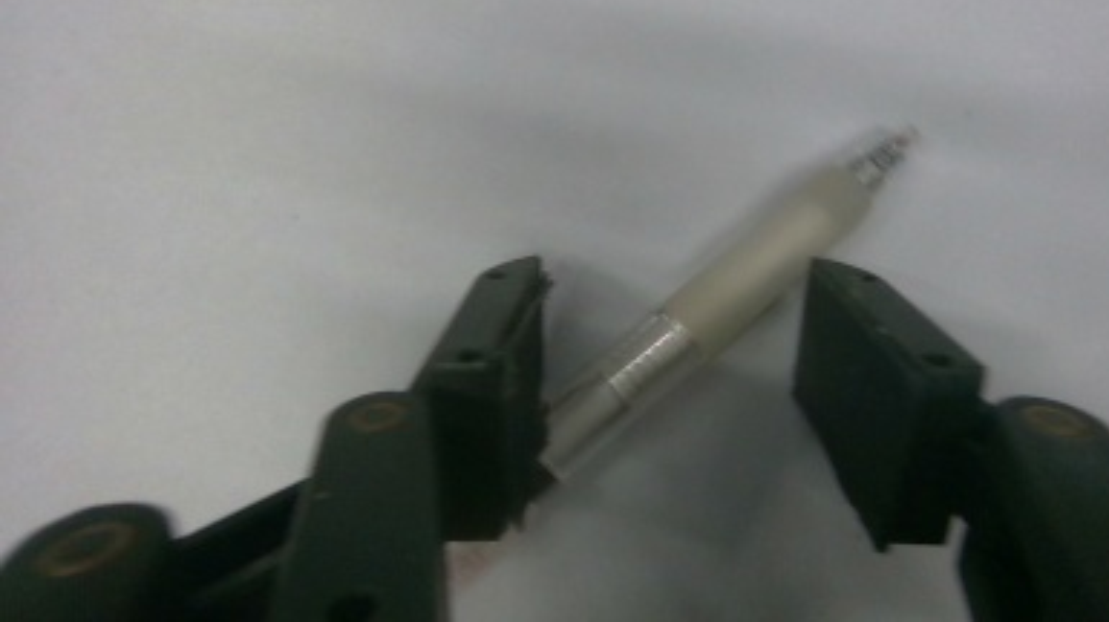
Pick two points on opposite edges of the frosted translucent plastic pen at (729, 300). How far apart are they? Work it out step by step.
True span ≈ 1.2 cm
Edge pixels: (704, 271), (747, 321)
Apparent span = sqrt((747 - 704)^2 + (321 - 271)^2) = 66 px
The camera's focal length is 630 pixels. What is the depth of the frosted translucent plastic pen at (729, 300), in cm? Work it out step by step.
Depth = focal length * true span / apparent span = 630 * 1.2 / 66 = 11.5 cm
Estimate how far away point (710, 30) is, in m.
0.120
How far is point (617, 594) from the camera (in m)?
0.103
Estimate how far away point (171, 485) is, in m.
0.106
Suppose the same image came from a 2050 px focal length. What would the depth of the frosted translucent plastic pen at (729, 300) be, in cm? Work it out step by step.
Depth = focal length * true span / apparent span = 2050 * 1.2 / 66 = 37.3 cm
